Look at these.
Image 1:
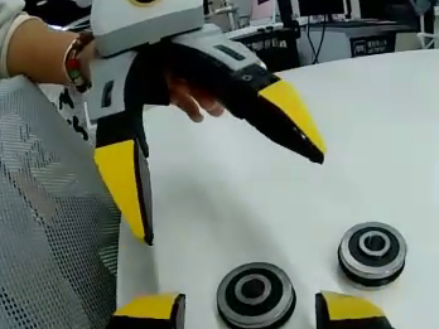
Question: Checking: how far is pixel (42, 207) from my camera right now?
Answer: about 187 mm

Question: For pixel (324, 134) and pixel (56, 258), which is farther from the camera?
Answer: pixel (324, 134)

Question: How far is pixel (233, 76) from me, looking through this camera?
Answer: about 145 mm

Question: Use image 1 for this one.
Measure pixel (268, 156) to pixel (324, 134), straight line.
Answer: about 78 mm

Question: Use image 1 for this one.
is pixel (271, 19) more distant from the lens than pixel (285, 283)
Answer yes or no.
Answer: yes

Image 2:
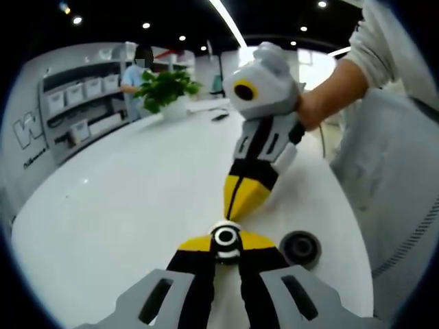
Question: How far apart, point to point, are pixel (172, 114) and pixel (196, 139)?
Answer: about 407 mm

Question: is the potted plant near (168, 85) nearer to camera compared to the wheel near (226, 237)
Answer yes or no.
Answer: no

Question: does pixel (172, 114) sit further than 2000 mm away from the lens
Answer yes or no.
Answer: no

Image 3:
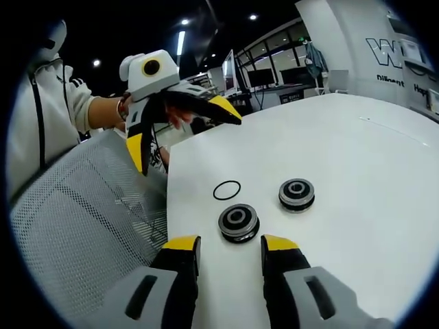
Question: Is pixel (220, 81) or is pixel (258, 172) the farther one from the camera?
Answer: pixel (220, 81)

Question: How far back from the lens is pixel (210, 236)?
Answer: about 154 mm

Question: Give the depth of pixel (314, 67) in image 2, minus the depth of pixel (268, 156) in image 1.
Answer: 3058 mm

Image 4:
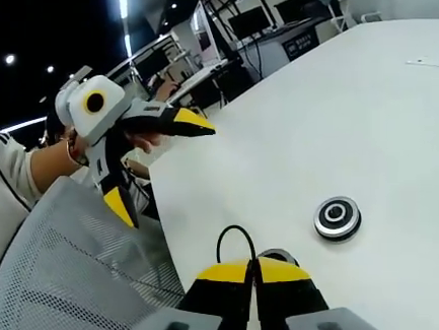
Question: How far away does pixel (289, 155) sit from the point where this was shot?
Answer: about 296 mm

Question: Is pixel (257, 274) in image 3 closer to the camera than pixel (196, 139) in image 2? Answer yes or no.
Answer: yes

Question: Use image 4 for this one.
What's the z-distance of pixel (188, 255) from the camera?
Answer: about 256 mm

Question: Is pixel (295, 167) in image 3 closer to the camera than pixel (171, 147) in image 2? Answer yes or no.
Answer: yes

